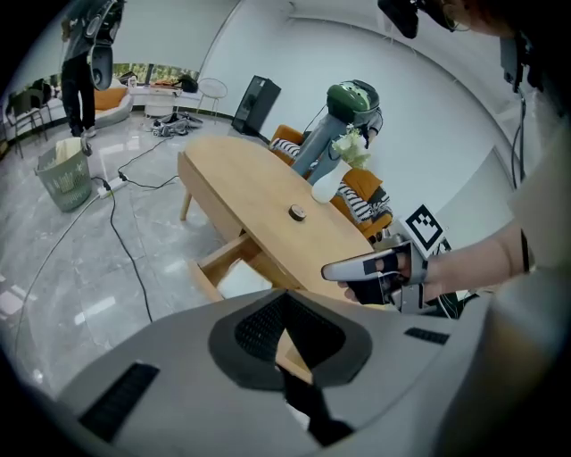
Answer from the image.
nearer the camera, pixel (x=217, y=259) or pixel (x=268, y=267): Pixel (x=217, y=259)
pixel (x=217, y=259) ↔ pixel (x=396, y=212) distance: 218.5 cm
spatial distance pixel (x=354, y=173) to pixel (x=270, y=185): 153.5 cm
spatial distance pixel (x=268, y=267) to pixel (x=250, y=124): 268.4 cm
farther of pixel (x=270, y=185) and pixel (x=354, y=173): Pixel (x=354, y=173)
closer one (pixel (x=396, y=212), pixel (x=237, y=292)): Pixel (x=237, y=292)
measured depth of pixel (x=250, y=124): 210.3 cm
